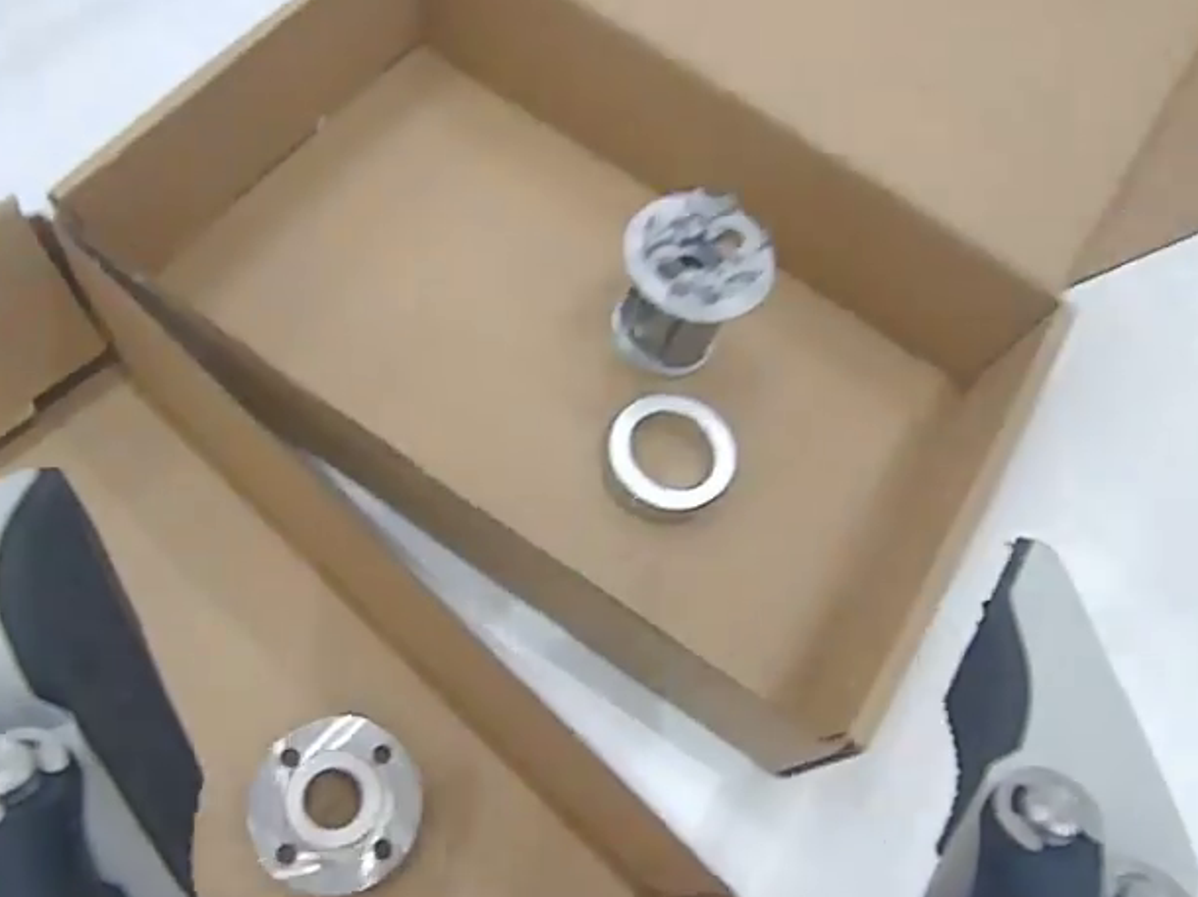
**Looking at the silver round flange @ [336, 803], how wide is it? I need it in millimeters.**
58 millimeters

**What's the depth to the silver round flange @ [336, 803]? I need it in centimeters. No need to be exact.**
It's roughly 31 centimeters from the lens.

